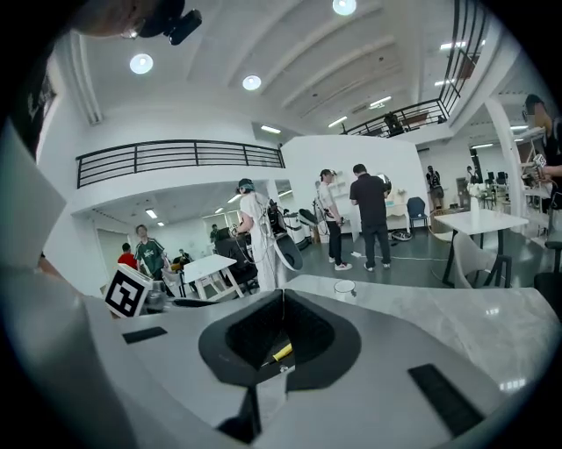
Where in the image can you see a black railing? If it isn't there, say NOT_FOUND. <176, 156>
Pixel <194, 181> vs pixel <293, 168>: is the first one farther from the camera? No.
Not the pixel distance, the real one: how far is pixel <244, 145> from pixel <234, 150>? The distance is about 0.59 m.
